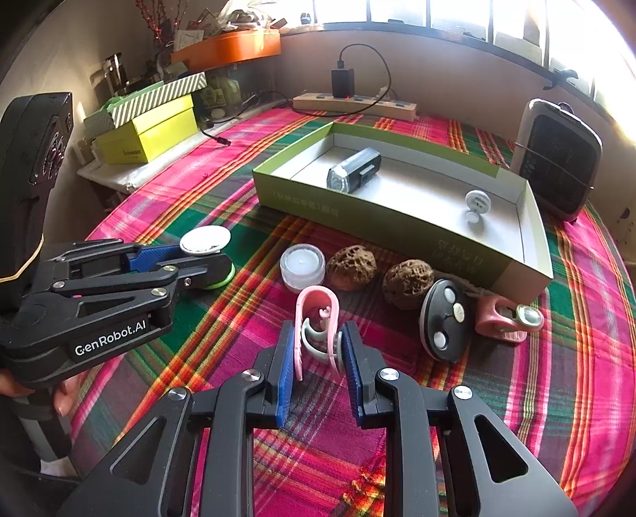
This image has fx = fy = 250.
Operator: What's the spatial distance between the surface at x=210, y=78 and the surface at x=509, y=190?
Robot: About 628 millimeters.
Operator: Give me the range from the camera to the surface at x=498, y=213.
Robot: About 191 millimeters.
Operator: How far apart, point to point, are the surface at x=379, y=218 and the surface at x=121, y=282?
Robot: About 151 millimeters.
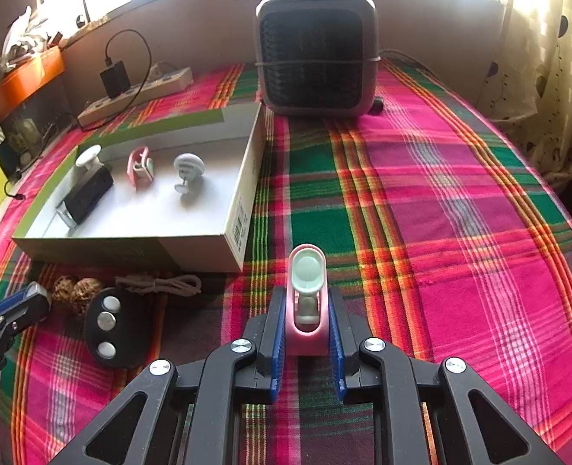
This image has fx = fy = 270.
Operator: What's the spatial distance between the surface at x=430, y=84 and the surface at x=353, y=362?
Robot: About 424 millimeters.
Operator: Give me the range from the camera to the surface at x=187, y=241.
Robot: About 126 millimeters.
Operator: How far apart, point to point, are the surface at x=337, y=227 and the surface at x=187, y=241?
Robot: About 89 millimeters.
